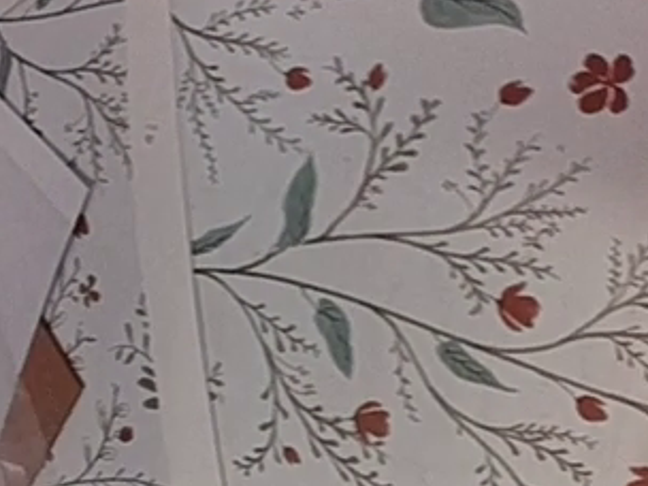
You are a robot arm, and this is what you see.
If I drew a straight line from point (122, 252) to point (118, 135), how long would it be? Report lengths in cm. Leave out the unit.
4.4
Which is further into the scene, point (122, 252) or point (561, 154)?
point (122, 252)
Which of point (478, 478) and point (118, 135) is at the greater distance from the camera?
point (118, 135)
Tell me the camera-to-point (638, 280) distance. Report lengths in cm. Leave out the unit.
16.1
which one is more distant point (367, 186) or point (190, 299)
point (190, 299)
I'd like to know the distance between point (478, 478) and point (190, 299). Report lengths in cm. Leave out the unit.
11.1
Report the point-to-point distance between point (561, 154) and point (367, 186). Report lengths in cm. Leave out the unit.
5.6
